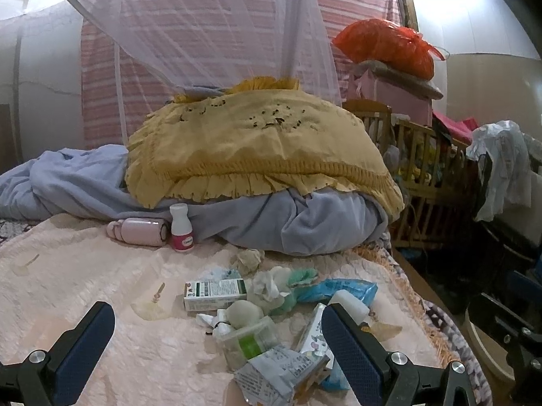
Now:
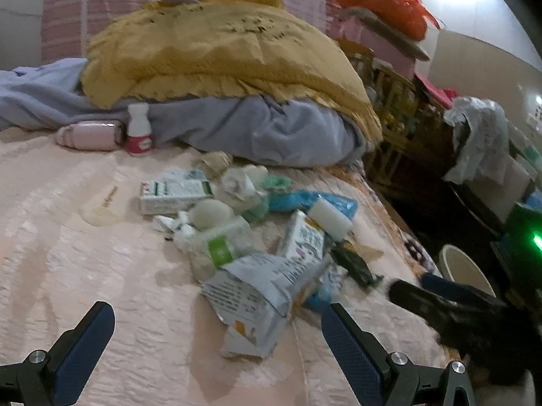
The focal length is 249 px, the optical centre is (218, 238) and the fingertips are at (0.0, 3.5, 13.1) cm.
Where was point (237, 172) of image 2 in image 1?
[265, 275]
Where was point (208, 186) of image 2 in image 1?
[242, 284]
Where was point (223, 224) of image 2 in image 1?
[252, 324]
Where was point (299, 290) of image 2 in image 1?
[300, 383]
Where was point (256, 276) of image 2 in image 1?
[269, 371]
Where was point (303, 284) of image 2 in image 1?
[305, 378]
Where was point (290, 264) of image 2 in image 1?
[300, 359]
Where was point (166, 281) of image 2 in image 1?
[205, 369]
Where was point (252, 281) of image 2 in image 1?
[266, 375]
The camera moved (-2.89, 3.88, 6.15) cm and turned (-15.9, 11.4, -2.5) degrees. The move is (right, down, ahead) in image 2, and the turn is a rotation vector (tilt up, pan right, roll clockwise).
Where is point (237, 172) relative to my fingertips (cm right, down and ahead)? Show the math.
In image 1: (265, 275)
Lens distortion: too large to triangulate
Depth by eye ≈ 31.2 cm
Right of the camera ≈ 2.5 cm
Down from the camera ≈ -8.4 cm
From the fingertips = (right, down, depth) − fingertips = (2.5, -8.4, 31.2) − (0.0, 3.5, 13.1) = (2.5, -11.9, 18.1) cm
Between the fingers? no
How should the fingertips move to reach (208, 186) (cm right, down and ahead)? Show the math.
In image 1: (242, 284)
Lens distortion: too large to triangulate
Depth by eye ≈ 36.1 cm
Right of the camera = (x − centre x) × depth ÷ focal length = (208 − 218) × 36.1 ÷ 249 = -1.4 cm
Down from the camera = (y − centre y) × depth ÷ focal length = (186 − 238) × 36.1 ÷ 249 = -7.5 cm
From the fingertips = (right, down, depth) − fingertips = (-1.4, -7.5, 36.1) − (0.0, 3.5, 13.1) = (-1.4, -11.0, 23.0) cm
Between the fingers? no
